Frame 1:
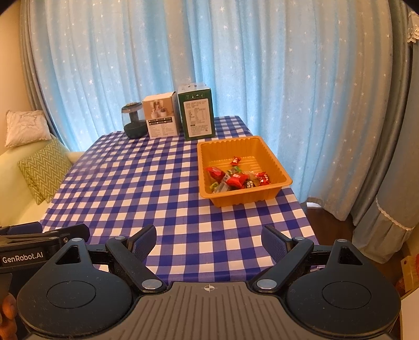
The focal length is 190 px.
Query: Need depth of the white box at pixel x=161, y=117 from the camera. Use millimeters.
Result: 809 millimetres
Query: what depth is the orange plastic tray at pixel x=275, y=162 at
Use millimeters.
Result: 504 millimetres
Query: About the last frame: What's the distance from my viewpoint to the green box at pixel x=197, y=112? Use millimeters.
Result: 727 millimetres
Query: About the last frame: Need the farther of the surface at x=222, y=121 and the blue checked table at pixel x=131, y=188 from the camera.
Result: the surface at x=222, y=121
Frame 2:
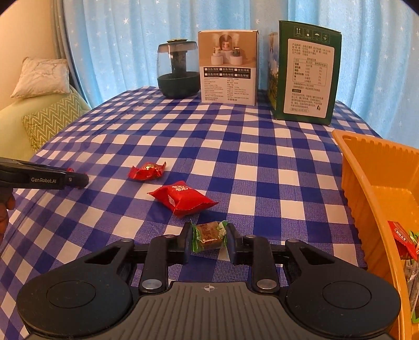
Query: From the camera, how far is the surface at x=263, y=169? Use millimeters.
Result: 249 millimetres
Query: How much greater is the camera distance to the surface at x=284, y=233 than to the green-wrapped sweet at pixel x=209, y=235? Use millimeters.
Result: 46 millimetres
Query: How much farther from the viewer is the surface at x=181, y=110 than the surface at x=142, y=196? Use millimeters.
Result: 199 millimetres
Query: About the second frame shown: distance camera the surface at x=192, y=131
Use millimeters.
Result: 333 millimetres
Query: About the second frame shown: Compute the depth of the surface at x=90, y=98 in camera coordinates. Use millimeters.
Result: 1129 millimetres
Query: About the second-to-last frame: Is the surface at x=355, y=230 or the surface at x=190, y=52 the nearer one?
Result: the surface at x=190, y=52
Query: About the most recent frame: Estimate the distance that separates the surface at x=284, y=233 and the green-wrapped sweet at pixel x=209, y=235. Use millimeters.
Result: 88 millimetres
